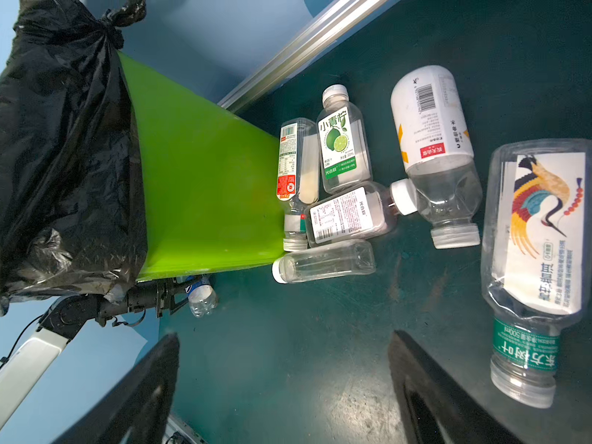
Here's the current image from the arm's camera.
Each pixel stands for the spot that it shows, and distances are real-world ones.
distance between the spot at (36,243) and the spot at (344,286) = 354 mm
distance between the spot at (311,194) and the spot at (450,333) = 244 mm
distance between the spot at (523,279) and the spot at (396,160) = 188 mm
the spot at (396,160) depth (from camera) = 353 mm
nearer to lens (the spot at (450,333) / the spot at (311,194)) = the spot at (450,333)
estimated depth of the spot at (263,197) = 412 mm
